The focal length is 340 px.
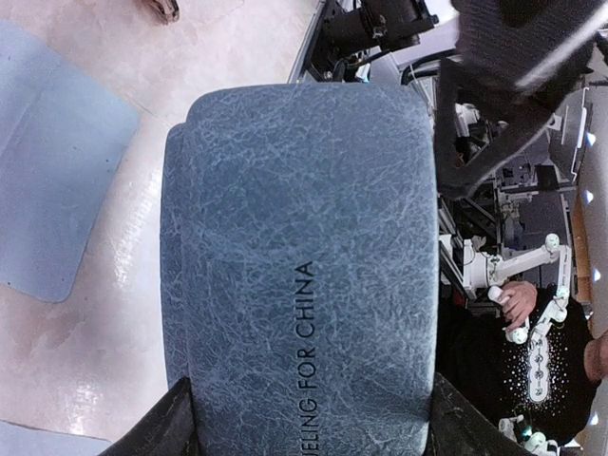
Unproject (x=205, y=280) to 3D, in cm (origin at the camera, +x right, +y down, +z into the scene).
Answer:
(-2.4, 1.3, 7.9)

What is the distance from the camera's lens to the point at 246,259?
78 millimetres

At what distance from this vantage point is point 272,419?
7.7 cm

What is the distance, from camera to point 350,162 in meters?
0.077

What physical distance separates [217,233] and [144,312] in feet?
0.523

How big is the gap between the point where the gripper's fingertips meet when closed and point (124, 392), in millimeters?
158

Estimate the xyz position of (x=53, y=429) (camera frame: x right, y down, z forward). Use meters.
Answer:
(-0.150, 0.120, 0.135)

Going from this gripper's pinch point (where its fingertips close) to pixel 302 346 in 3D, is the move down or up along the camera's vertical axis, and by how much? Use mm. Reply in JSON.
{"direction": "up", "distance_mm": 22}

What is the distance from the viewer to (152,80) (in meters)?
0.217

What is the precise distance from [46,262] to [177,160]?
0.131 meters

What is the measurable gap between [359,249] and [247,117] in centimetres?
4.2

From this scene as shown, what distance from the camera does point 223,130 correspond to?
8.0 cm

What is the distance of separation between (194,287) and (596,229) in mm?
4872

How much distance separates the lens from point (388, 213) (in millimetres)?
76

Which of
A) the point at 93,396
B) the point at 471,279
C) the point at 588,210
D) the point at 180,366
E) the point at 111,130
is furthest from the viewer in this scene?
the point at 588,210

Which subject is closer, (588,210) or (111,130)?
(111,130)

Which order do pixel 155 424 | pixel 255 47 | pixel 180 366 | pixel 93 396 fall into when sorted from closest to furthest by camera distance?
pixel 155 424 → pixel 180 366 → pixel 93 396 → pixel 255 47

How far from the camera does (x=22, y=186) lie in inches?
5.60

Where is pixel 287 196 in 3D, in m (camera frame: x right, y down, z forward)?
(-0.004, -0.008, 0.078)

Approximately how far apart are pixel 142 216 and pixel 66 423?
146 mm

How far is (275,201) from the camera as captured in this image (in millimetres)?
78

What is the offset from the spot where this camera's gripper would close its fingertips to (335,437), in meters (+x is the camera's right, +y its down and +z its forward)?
(0.007, 0.004, -0.018)

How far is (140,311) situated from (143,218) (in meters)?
0.062

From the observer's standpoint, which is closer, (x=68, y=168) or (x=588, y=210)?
(x=68, y=168)

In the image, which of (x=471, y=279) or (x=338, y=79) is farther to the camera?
(x=471, y=279)

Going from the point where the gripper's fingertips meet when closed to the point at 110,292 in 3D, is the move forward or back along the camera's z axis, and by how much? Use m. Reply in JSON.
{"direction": "forward", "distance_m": 0.090}

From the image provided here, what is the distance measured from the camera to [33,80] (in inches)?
5.68
